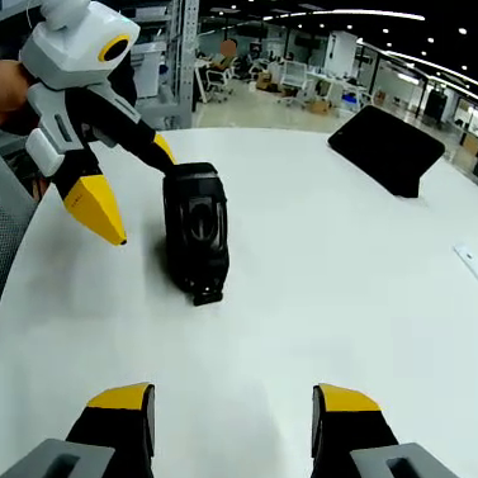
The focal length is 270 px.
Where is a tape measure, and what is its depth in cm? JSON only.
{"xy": [195, 230], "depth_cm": 19.4}
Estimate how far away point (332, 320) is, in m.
0.213
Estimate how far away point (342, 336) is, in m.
0.202
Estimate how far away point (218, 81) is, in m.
3.647
